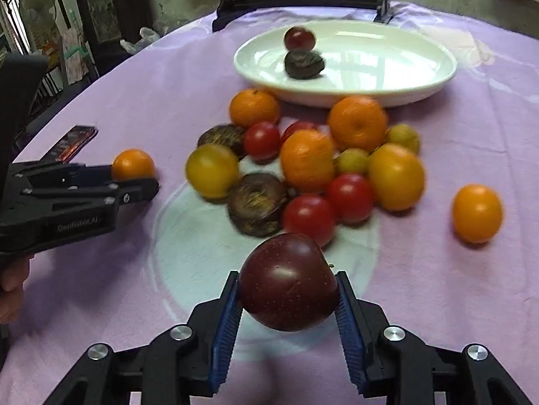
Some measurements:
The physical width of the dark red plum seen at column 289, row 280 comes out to 4 centimetres.
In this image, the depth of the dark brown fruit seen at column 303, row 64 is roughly 28 centimetres.
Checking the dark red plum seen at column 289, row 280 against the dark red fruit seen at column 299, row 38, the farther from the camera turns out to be the dark red fruit.
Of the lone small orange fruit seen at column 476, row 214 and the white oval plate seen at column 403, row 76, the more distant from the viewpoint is the white oval plate.
